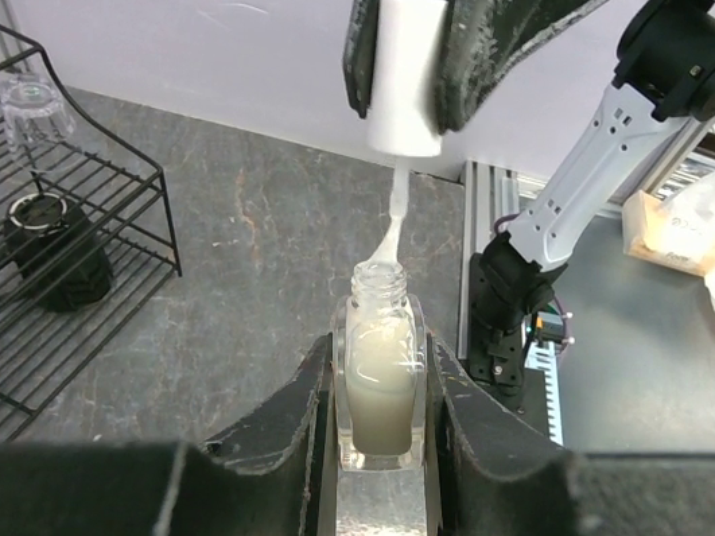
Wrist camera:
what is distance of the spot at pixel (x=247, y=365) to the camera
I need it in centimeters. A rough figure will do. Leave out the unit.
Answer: 59
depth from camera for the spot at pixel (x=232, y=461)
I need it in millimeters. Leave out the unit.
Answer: 69
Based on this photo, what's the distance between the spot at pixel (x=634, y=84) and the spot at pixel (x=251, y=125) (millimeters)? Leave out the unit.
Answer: 614
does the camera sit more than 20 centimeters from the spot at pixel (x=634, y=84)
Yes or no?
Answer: yes
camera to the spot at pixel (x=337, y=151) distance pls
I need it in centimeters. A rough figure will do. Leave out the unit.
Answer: 89
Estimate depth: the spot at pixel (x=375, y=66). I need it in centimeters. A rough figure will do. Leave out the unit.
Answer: 11
